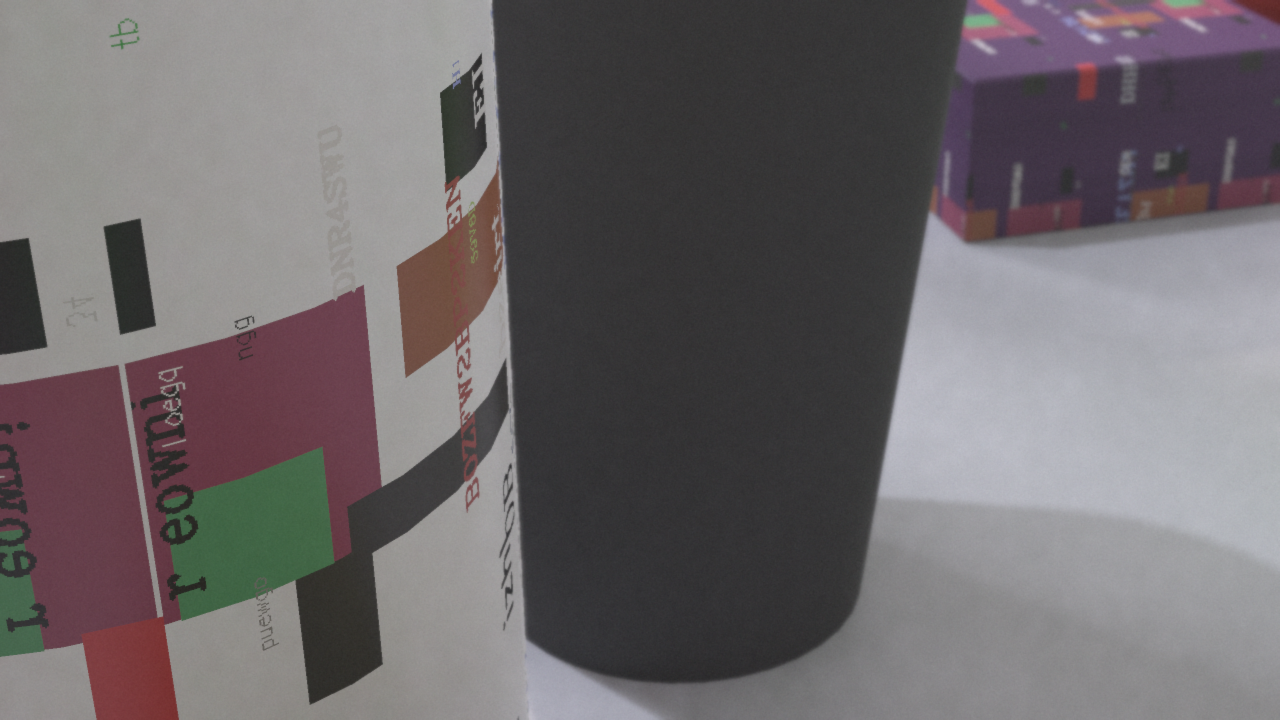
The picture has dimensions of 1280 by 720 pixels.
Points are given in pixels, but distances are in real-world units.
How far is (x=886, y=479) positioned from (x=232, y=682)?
0.198m

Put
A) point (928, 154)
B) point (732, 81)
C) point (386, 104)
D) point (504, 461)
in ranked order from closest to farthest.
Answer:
point (386, 104)
point (504, 461)
point (732, 81)
point (928, 154)

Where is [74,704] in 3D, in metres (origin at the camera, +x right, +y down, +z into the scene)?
(-0.044, 0.027, 0.149)

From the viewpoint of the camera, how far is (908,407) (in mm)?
361

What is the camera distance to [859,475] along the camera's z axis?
0.280 meters

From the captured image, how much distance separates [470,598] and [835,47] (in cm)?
9.2

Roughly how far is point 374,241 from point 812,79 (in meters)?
0.098

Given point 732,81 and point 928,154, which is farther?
point 928,154

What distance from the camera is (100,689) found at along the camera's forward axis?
0.489 feet

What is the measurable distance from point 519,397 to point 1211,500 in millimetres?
132

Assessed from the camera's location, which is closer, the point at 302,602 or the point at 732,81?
the point at 302,602

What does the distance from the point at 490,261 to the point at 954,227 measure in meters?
0.275

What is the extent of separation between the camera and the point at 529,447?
270mm

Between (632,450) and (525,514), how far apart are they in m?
0.025

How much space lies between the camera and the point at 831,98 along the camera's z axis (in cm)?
23.8

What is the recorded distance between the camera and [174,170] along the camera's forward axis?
13.5 cm

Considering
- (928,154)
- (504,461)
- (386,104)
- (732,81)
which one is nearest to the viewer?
(386,104)

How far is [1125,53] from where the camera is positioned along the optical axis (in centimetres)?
42.6

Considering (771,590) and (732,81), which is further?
(771,590)

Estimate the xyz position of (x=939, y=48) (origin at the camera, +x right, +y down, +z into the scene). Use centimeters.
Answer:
(3.9, -4.0, 24.9)

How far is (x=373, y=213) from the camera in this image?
0.489 feet

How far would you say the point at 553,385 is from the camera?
0.261 metres

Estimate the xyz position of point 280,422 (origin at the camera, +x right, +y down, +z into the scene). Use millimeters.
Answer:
(-28, 5, 148)
